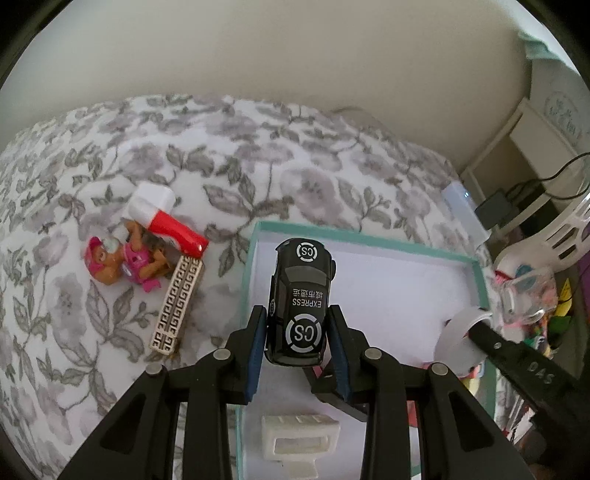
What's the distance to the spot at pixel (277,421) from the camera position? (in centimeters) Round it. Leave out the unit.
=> 13
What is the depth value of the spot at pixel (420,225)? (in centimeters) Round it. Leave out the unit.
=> 27
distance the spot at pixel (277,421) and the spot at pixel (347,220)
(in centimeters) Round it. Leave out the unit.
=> 20
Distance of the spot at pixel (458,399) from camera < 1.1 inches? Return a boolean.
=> false
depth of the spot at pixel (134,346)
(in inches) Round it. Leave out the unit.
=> 5
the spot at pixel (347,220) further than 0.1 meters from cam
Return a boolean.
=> true
